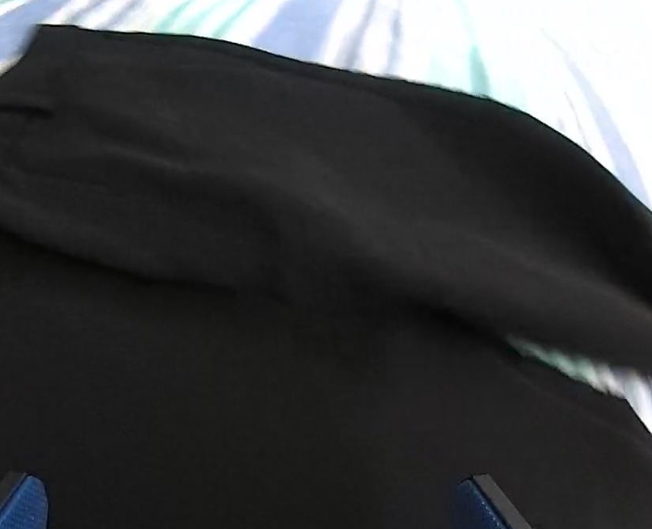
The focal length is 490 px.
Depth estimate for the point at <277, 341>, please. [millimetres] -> about 152 mm
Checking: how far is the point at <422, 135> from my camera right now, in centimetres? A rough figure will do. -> about 25 cm
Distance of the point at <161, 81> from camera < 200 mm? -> no
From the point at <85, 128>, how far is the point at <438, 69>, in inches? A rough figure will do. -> about 11 in
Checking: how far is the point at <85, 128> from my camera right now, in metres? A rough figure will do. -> about 0.19 m
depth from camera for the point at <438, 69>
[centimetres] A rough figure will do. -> about 38 cm
